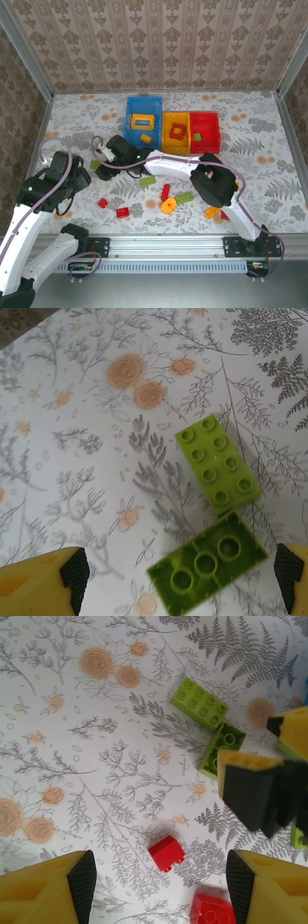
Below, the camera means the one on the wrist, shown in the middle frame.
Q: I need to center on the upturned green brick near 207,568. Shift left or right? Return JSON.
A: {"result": "right"}
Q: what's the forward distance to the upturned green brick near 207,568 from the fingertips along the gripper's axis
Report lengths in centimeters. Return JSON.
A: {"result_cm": 3}
